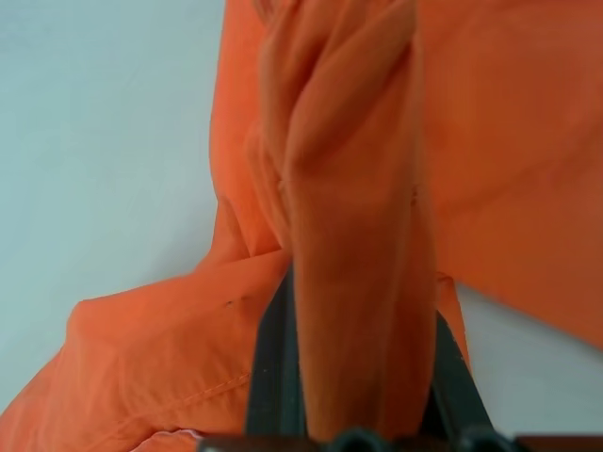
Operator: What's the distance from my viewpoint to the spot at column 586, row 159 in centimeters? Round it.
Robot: 16
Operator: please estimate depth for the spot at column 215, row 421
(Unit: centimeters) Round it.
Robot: 9
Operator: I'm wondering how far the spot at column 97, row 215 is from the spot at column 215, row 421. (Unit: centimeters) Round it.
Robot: 19
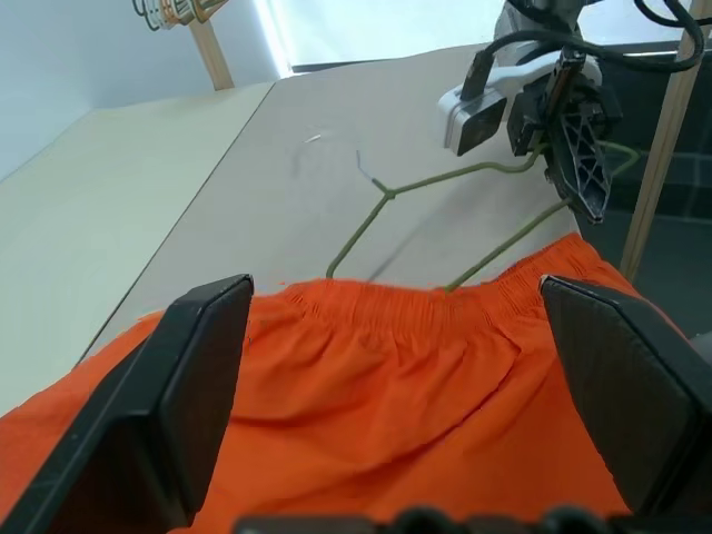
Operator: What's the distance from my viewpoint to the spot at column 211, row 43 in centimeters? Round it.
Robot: 81
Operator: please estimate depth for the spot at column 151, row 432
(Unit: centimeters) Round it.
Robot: 6
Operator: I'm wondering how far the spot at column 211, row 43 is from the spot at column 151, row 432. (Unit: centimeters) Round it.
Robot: 89
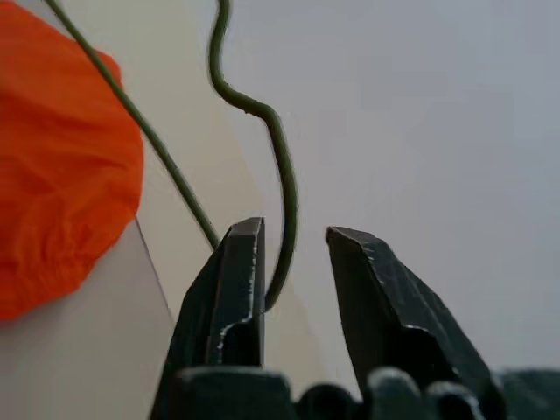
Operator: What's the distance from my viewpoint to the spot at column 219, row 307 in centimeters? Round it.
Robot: 6
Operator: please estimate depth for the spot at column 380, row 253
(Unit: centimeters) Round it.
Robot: 7
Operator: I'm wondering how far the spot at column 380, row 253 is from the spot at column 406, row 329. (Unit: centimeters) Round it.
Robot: 2
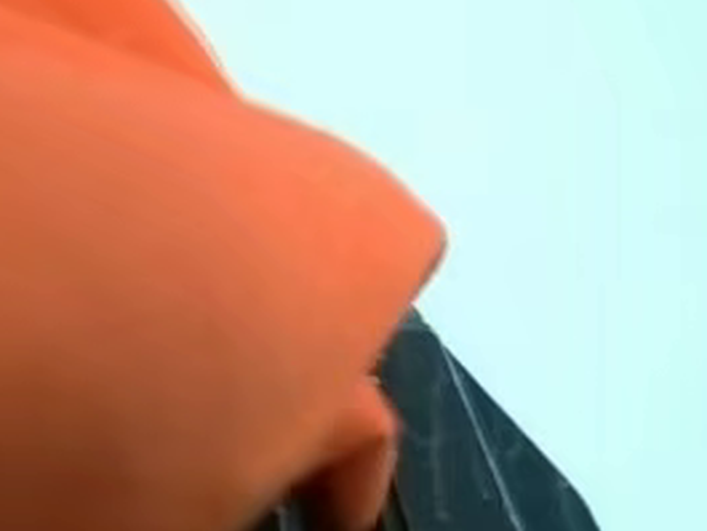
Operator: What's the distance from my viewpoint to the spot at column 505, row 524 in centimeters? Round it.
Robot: 7
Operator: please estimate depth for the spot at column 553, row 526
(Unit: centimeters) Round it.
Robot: 7
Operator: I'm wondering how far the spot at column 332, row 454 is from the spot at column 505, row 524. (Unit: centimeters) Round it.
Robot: 1
